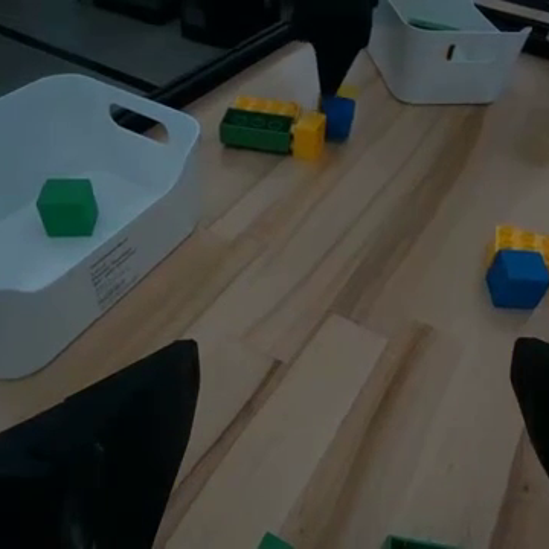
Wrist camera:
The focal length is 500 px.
If the image were rotated 90 degrees counterclockwise, would the small blue cube at pixel (517,276) be below or above the small orange block at pixel (310,127)?

Above

To slide the green block at pixel (66,199) toward the centre of the photo, which side of it should I push, left or right?

Left

If a detector's box for the small blue cube at pixel (517,276) landed squarely on the small orange block at pixel (310,127), is the box displaced to the left or right of where it belongs?

Left

